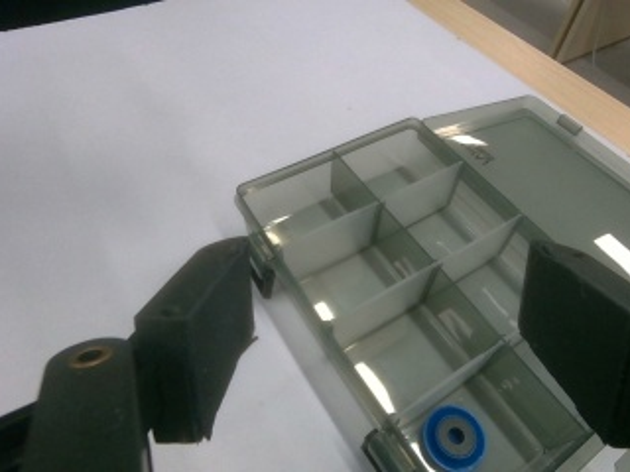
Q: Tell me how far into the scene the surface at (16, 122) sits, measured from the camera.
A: Approximately 0.330 m.
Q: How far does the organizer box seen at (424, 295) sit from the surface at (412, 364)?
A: Approximately 0.038 m.
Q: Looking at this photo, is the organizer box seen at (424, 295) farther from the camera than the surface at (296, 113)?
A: No.
